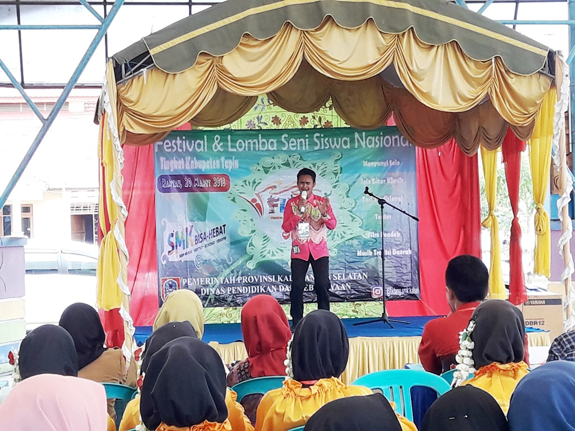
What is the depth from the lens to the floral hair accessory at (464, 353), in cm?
178.0
